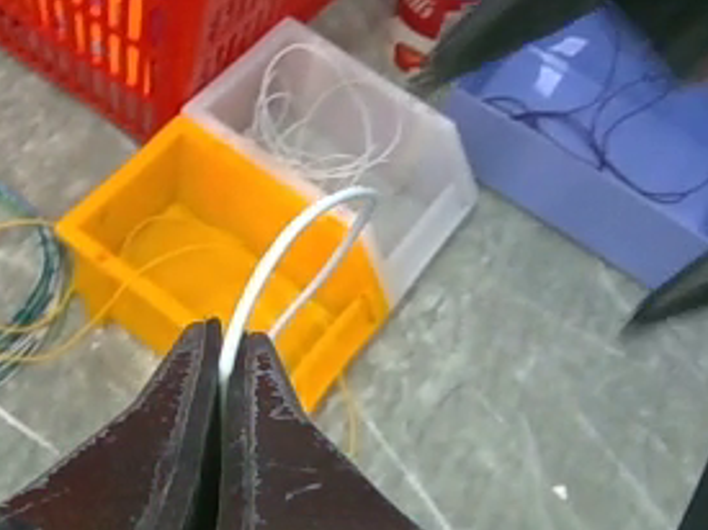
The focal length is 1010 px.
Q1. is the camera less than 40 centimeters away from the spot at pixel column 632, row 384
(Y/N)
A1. N.

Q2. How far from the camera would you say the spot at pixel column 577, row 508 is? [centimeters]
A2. 64 centimeters.

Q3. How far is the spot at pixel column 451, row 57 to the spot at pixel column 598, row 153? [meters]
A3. 0.54 meters.

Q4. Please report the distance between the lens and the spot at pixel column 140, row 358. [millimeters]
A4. 627 millimeters.

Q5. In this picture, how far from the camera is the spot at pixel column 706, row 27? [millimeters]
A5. 309 millimeters.

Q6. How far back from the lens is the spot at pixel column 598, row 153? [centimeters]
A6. 80 centimeters.

